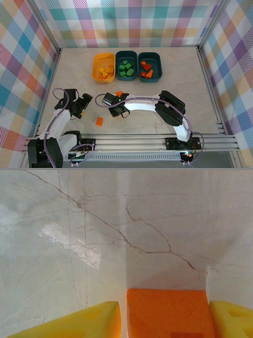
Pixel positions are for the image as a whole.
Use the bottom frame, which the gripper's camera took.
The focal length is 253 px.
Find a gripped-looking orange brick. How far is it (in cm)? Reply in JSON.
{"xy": [166, 321], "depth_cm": 8.4}
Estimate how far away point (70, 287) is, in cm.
10.5
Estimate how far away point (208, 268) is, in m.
0.099
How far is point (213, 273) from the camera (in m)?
0.099
